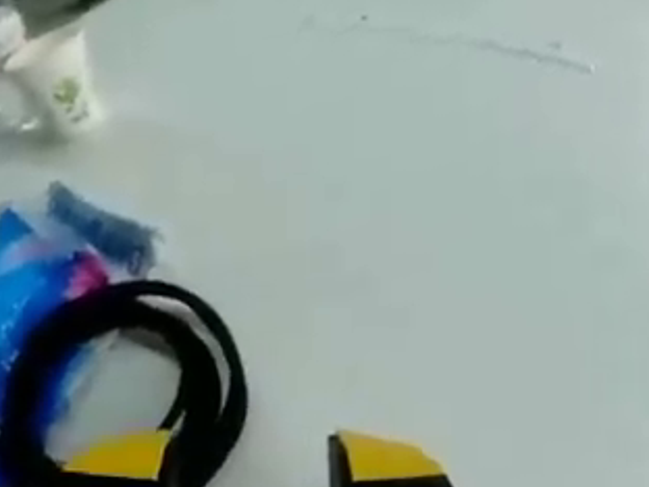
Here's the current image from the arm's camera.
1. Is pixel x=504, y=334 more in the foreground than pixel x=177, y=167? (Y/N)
Y
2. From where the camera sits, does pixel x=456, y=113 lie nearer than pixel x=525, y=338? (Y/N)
N
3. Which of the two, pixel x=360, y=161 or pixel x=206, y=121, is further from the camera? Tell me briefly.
That's pixel x=206, y=121.
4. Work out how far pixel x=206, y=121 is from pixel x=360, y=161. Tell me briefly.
0.122 m
